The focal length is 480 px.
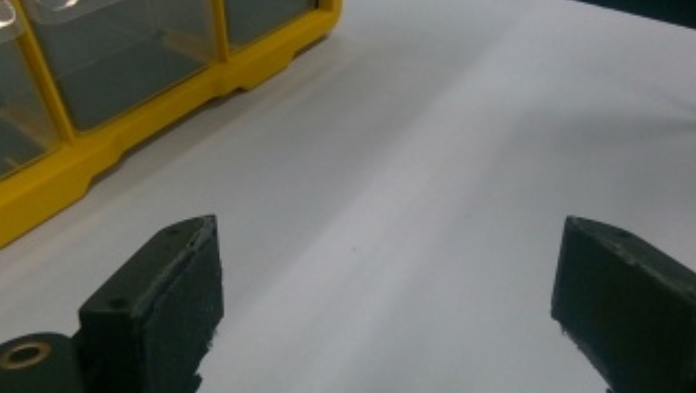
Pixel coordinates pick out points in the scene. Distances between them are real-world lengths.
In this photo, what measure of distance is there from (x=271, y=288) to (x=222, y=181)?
85mm

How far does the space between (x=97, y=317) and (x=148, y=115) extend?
25.5cm

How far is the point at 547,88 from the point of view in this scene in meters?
0.40

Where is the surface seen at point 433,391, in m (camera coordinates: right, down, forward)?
(0.037, 0.085, 0.203)

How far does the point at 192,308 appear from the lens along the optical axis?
0.264 feet

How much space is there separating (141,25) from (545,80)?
0.32m

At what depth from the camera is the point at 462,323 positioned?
229mm

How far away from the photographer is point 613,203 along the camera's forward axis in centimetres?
30.0

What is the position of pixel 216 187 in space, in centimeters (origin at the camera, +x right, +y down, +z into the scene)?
(-7.8, -0.5, 28.4)

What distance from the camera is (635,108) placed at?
0.38 meters

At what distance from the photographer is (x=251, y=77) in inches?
14.01

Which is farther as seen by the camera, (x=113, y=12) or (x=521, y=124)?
(x=521, y=124)

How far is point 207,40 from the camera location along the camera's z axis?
324 millimetres

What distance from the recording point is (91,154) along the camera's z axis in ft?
0.87

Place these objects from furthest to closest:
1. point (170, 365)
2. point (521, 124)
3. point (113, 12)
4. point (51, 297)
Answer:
point (521, 124) → point (113, 12) → point (51, 297) → point (170, 365)

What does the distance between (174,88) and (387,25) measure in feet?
0.76

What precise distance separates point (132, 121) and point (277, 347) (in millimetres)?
166

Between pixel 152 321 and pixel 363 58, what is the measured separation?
0.37 m

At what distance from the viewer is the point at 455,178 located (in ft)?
1.00

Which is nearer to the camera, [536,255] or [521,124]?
[536,255]

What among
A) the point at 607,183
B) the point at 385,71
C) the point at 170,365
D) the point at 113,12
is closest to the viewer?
the point at 170,365

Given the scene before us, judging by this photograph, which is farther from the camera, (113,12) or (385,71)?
(385,71)

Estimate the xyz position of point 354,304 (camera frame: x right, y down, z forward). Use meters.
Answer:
(0.003, 0.053, 0.232)
